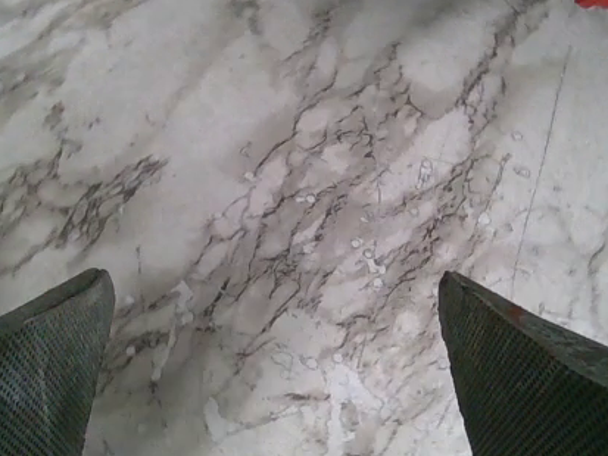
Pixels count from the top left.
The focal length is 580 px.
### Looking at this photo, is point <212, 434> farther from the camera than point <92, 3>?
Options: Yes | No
No

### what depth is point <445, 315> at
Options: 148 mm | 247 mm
148 mm

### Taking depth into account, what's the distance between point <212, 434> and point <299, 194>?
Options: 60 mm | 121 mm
121 mm

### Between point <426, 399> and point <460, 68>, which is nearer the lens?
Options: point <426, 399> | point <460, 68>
point <426, 399>

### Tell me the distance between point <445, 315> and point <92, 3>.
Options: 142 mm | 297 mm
297 mm

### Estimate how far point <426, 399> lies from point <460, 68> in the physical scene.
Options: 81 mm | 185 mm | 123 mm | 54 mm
185 mm

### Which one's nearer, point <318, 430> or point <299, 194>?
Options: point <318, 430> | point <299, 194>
point <318, 430>

